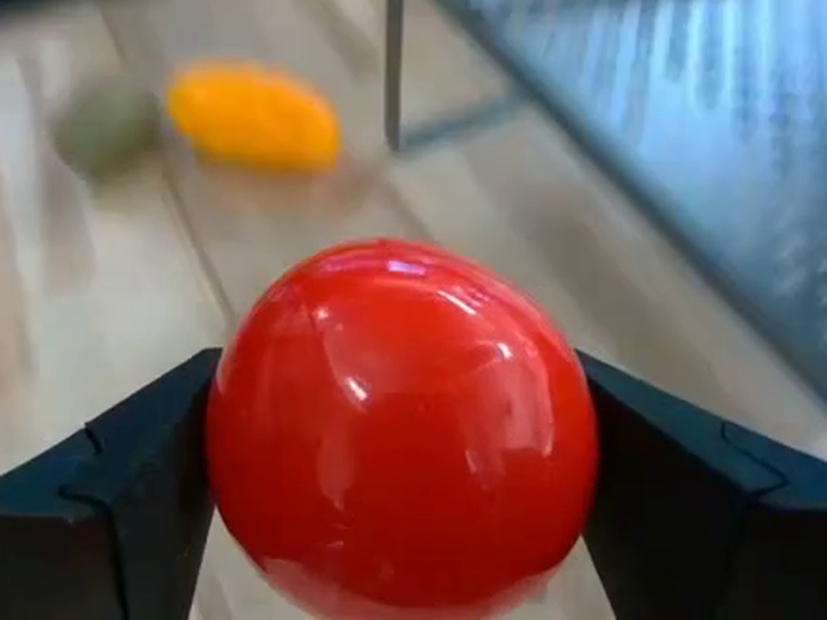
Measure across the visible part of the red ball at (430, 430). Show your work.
Physical size ≈ 5.1 cm
Edge pixels: (207, 411), (598, 445)
Size in the image = √((598 − 207)² + (445 − 411)²) = 392 px
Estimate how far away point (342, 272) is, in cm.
8.2
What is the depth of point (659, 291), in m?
0.317
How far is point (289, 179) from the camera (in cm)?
37.7
